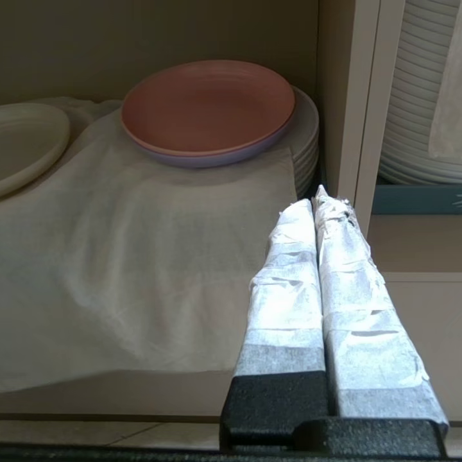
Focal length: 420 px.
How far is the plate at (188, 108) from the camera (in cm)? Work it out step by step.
Physical size ≈ 18.8 cm
Endpoints: (121, 112), (294, 104)
Apparent size = √((294 - 121)² + (112 - 104)²) = 173 px
Depth = focal length × physical size / apparent size = 420 × 18.8 / 173 = 45.6 cm
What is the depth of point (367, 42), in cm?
26.3
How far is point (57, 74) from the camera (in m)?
0.618
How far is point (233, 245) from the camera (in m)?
0.405
